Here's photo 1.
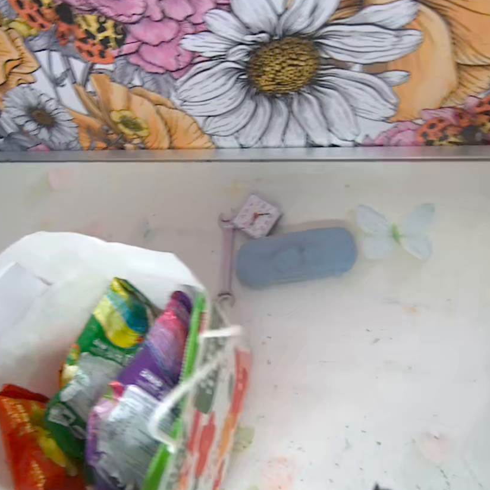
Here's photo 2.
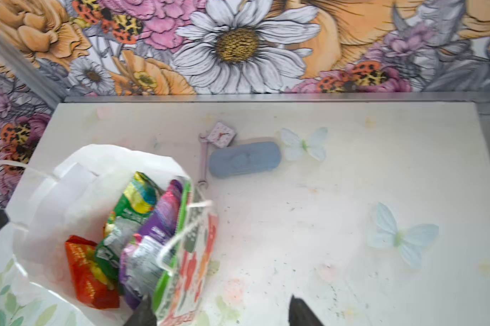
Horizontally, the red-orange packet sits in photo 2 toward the left.
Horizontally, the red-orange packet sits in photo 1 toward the left.
